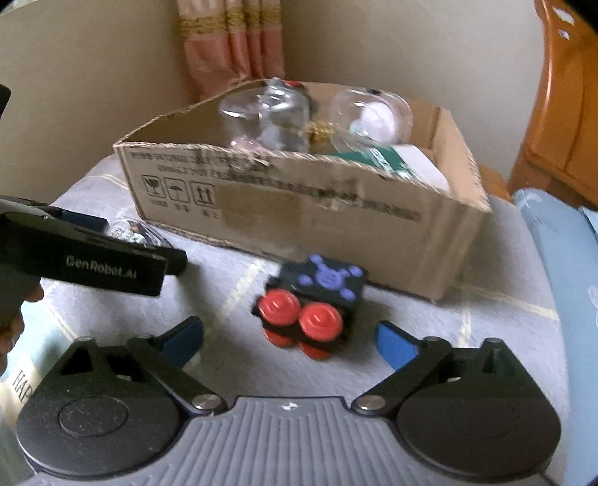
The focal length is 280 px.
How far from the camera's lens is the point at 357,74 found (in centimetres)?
69.6

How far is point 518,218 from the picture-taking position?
0.761 feet

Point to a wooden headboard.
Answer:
(561,112)

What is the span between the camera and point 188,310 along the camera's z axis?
0.537ft

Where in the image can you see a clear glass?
[269,116]

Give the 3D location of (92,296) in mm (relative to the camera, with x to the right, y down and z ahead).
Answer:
(-146, 30, 168)

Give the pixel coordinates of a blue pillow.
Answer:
(561,262)

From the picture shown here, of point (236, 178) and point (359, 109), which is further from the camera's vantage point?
point (359, 109)

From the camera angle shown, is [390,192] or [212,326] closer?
[390,192]

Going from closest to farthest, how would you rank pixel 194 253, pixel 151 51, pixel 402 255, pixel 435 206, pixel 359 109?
pixel 435 206
pixel 402 255
pixel 194 253
pixel 359 109
pixel 151 51

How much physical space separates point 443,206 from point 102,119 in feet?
2.105

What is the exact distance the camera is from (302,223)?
15.8 centimetres

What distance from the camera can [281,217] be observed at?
160 mm

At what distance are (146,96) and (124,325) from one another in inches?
24.12

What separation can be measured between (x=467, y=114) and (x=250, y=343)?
85.1cm

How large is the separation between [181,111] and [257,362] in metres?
0.225

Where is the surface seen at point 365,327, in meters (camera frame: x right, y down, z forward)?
(0.045, 0.042, 0.155)

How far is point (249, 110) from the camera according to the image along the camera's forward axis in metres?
0.137

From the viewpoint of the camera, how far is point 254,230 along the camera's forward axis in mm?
176

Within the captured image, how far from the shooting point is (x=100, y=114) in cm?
43.8
